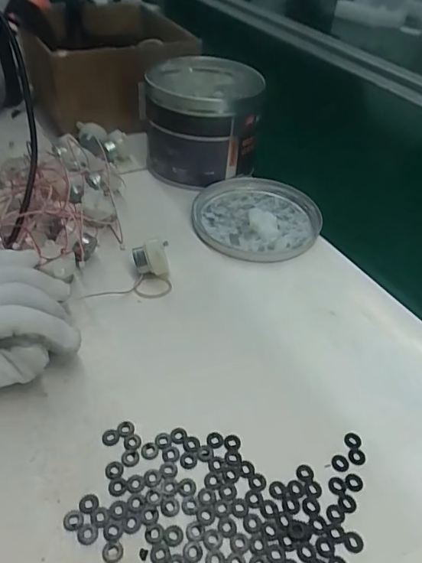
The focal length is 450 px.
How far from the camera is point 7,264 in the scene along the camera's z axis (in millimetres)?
328

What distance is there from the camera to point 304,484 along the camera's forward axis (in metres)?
0.27

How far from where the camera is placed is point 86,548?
0.24 m

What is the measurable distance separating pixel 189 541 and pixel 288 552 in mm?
54

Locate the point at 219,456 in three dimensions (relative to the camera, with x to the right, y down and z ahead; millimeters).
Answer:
(5, 109, 281)

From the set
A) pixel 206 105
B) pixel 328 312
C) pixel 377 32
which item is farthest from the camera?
pixel 377 32

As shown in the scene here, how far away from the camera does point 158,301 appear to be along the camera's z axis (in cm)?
37.7

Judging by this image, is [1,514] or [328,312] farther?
[328,312]

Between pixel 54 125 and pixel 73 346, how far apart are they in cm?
37.3

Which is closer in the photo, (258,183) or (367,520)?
(367,520)

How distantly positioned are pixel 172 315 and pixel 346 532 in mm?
196

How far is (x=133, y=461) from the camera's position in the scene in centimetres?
27.5

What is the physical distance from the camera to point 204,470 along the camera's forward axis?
0.27 meters

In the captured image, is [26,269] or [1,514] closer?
[1,514]

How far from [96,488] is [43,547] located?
0.04 meters

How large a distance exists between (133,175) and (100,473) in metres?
0.34

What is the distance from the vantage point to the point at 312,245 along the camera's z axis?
1.454 feet

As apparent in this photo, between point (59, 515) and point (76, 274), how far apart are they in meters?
0.20

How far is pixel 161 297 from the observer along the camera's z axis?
38.0 centimetres

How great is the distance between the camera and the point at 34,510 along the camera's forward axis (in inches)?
9.81

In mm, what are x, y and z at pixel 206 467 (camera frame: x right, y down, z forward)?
(-3, 114, 275)

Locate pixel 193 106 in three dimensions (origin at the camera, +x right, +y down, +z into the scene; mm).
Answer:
(-16, -167, 431)

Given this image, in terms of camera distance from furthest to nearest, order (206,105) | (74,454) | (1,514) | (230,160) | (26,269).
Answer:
(230,160) → (206,105) → (26,269) → (74,454) → (1,514)
